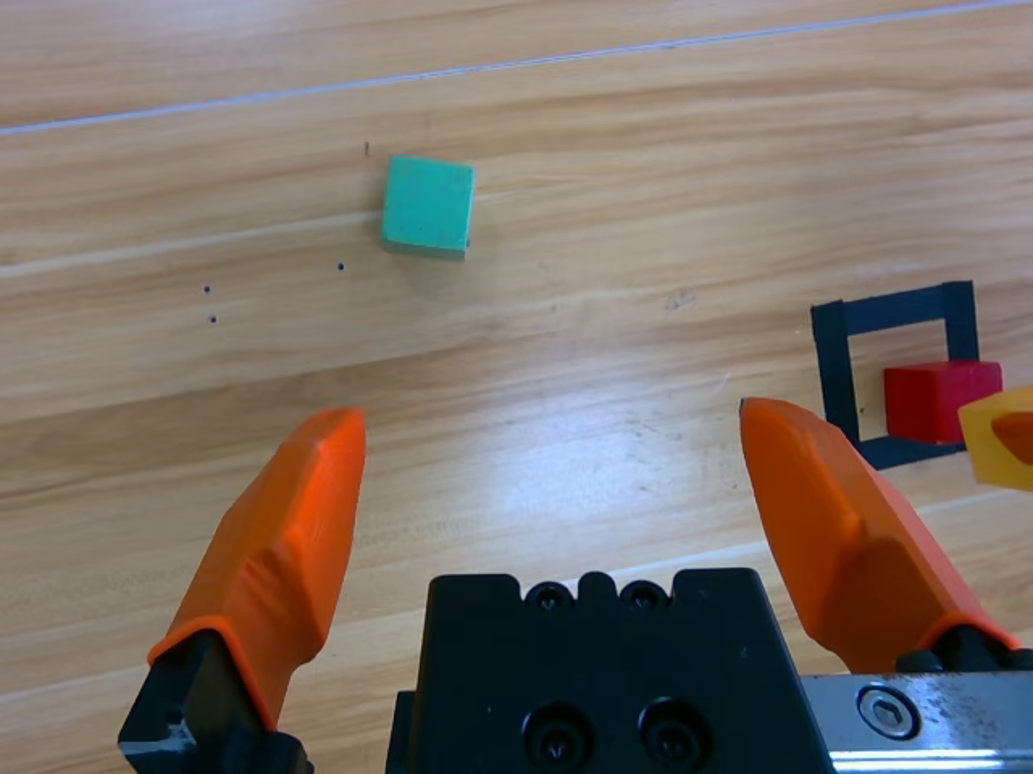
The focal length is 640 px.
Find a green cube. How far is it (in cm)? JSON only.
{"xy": [430, 203], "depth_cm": 29.7}
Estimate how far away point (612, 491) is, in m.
0.359
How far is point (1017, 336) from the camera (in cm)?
37.8
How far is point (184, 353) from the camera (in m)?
0.330
